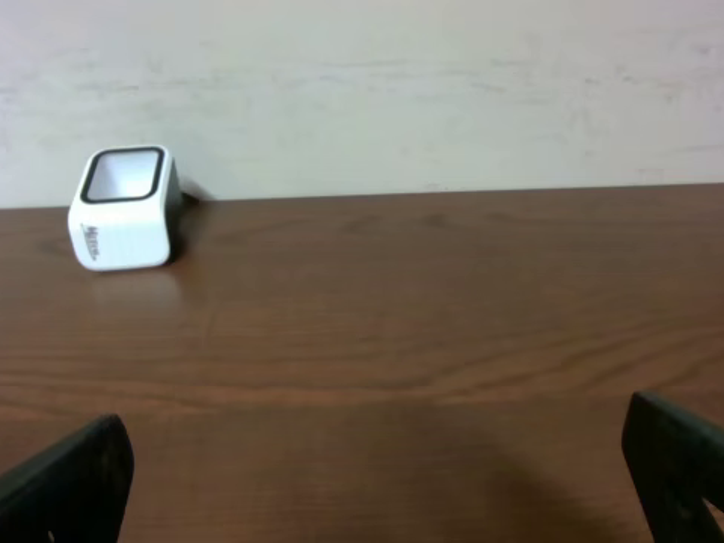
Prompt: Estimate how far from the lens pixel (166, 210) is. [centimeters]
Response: 47.2 centimetres

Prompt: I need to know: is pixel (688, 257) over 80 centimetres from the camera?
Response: no

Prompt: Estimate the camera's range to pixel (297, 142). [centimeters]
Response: 58.2 centimetres

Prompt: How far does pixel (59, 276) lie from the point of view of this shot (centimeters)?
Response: 46.8 centimetres

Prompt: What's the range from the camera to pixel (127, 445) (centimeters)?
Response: 9.8 centimetres

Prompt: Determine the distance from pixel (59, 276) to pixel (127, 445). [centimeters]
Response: 44.5 centimetres

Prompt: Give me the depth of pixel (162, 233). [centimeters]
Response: 46.1 centimetres

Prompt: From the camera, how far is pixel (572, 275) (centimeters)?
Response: 44.8 centimetres

